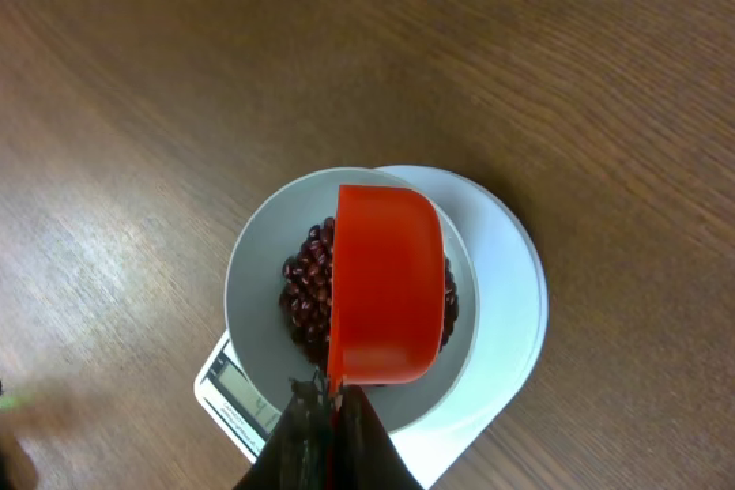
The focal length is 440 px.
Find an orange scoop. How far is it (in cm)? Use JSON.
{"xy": [387, 291], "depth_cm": 11.0}
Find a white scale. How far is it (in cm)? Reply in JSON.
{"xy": [432, 441], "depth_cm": 23.7}
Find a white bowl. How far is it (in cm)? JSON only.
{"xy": [302, 203], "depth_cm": 22.1}
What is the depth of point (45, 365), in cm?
38.2
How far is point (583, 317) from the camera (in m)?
0.236
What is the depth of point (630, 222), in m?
0.231
